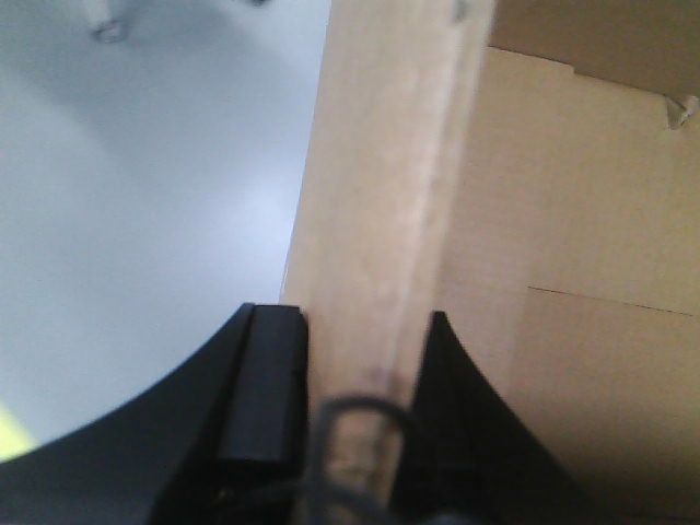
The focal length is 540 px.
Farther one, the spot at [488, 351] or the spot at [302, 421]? The spot at [488, 351], by depth.
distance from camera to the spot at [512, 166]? About 0.33 metres from the camera.
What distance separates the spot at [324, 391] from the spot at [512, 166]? My estimate is 0.28 metres.
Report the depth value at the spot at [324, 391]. About 0.08 metres.
